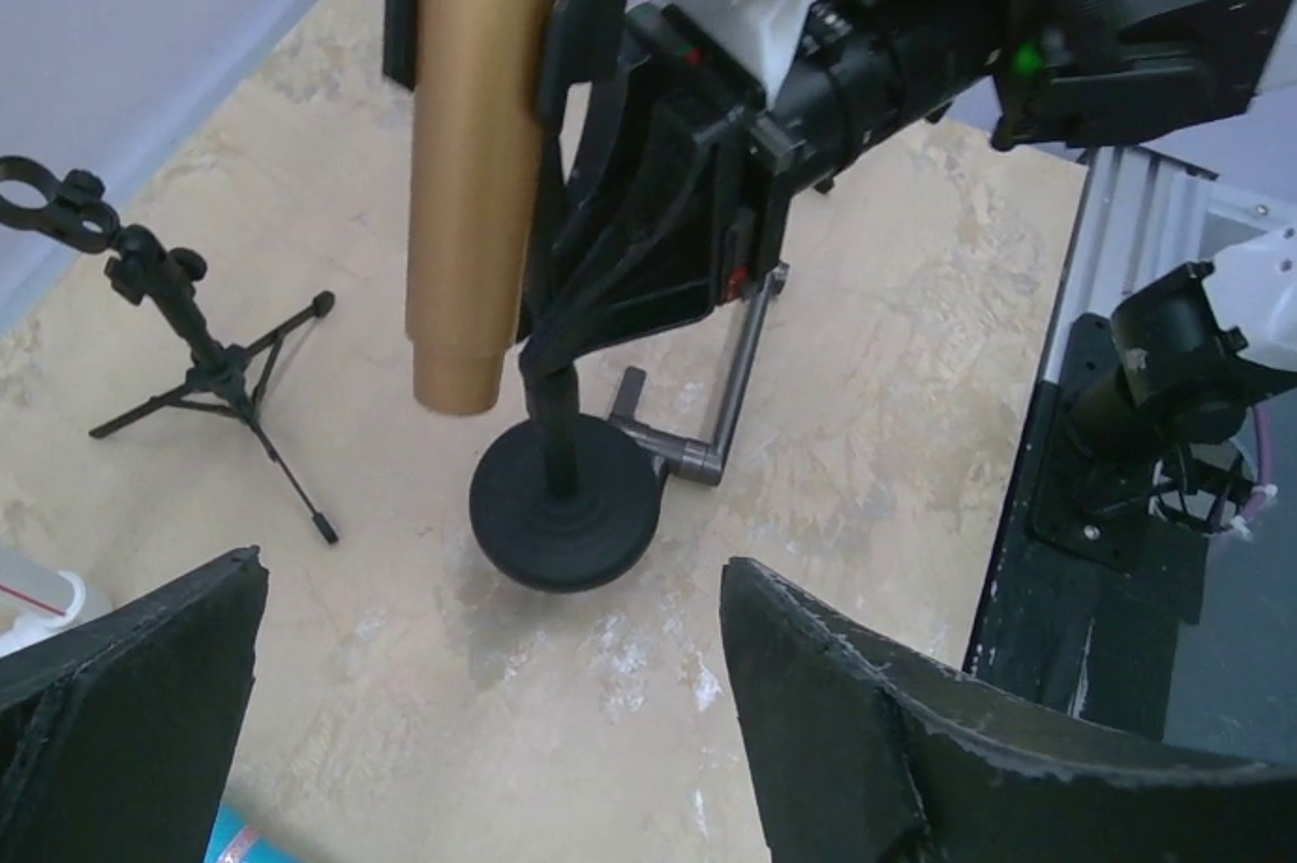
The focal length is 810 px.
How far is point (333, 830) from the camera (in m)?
0.454
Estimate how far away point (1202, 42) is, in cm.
25.5
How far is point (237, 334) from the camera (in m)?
0.598
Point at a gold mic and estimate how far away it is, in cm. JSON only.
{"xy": [455, 89], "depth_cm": 17.8}
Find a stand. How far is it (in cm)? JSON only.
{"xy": [156, 272], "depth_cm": 40.7}
